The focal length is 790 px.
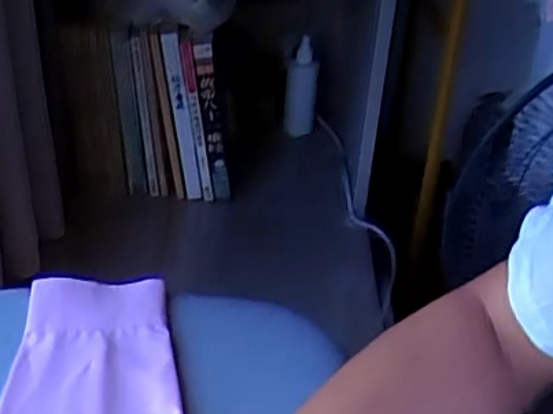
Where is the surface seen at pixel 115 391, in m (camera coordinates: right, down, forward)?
(-0.114, 0.131, 0.558)

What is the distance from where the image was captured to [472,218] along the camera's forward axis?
2.689 feet

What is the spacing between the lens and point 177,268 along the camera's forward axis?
1113 mm

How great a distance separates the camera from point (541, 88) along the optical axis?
27.83 inches

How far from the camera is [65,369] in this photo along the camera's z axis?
0.575 meters

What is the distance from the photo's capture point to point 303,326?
64.3cm

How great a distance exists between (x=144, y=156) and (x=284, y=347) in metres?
0.582

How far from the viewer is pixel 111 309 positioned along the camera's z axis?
62.0 cm

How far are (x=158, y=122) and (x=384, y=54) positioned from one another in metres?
0.328

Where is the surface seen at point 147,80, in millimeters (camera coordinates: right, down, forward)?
(-170, -167, 1034)

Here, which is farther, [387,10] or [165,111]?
[165,111]

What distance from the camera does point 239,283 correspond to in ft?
3.578

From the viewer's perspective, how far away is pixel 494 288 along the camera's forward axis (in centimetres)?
39.8

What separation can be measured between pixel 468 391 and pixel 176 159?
2.748ft

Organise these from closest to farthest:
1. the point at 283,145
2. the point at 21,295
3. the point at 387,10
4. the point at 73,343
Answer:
the point at 73,343 < the point at 21,295 < the point at 387,10 < the point at 283,145

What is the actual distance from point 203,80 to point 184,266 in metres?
0.275

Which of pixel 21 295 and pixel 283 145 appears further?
pixel 283 145

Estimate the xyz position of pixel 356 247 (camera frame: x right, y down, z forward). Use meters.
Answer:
(0.112, 0.057, 1.113)

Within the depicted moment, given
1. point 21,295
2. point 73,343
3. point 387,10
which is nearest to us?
point 73,343

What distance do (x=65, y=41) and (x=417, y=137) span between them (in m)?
0.569

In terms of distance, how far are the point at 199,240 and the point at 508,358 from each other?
0.780 meters

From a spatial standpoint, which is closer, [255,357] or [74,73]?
[255,357]

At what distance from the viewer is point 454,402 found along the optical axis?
0.364 metres
